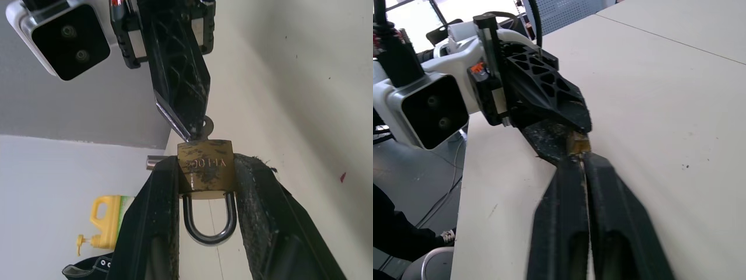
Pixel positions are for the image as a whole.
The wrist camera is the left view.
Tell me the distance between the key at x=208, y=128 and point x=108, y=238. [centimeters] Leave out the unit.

57.4

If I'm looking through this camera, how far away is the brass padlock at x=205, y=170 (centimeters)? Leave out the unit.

9.0

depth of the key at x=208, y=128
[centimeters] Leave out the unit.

10.9

